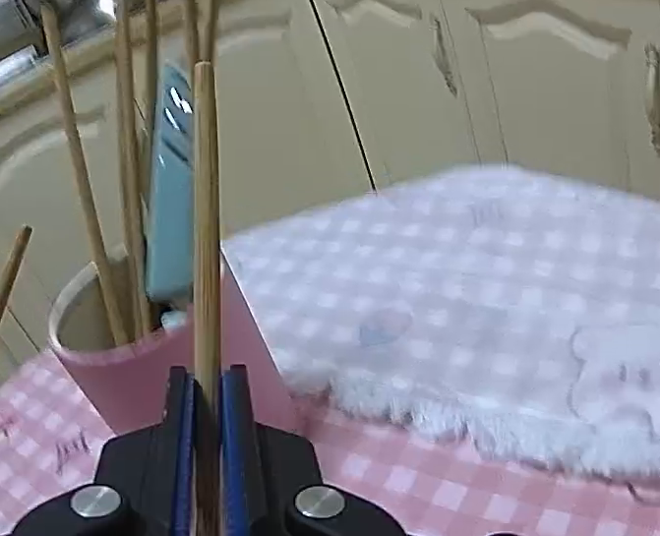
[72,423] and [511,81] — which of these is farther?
[511,81]

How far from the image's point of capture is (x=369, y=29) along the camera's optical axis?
1094 mm

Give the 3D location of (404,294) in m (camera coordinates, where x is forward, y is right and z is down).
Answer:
(0.354, 0.044, 0.015)

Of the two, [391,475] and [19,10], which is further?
[19,10]

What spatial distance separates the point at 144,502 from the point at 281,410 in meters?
0.20

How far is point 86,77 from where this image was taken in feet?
3.35

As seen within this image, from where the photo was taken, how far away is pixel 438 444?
0.881 feet

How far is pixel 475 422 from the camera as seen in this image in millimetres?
267

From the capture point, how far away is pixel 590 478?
0.752 feet

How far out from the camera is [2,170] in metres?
1.00

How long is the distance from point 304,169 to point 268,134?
0.13 meters

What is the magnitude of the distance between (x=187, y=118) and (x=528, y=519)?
21.5 cm

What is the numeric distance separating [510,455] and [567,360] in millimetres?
58

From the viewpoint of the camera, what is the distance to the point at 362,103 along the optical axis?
1289 mm

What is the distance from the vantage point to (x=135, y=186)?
0.26 m

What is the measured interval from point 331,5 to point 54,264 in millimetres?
769

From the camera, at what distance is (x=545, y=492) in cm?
23.1

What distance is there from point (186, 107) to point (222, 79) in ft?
3.27

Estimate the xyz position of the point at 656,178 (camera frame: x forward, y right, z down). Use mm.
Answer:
(722, 442, -109)

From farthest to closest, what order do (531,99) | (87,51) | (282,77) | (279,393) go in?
(282,77) → (87,51) → (531,99) → (279,393)

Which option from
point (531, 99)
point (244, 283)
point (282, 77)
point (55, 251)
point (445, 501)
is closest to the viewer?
point (445, 501)

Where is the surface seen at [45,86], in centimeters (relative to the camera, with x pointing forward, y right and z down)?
(98.7, -51.1, -33.4)

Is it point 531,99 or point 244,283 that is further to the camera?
point 531,99
